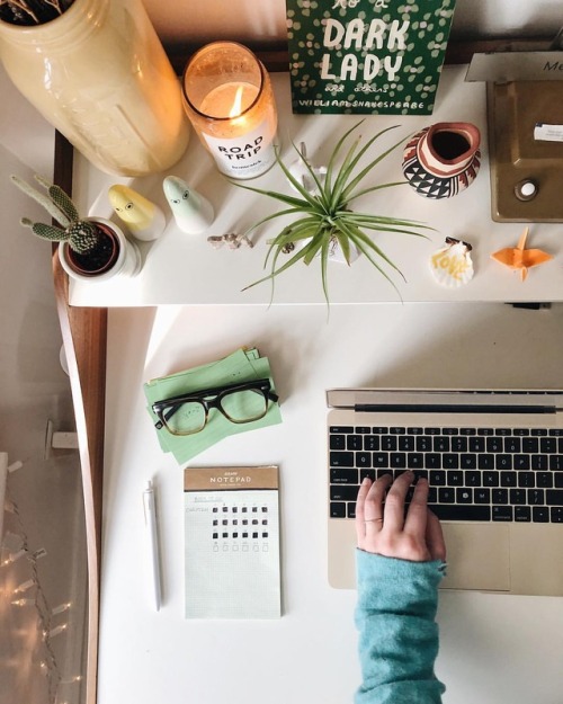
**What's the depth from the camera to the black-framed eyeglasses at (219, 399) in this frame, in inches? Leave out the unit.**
37.1

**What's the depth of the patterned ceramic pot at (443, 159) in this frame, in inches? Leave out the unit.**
30.2

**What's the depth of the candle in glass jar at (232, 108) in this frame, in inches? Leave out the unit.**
31.5

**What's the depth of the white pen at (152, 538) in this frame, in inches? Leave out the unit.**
37.3

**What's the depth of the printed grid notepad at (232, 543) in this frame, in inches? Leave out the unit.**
37.5

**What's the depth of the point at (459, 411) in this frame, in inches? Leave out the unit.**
36.3

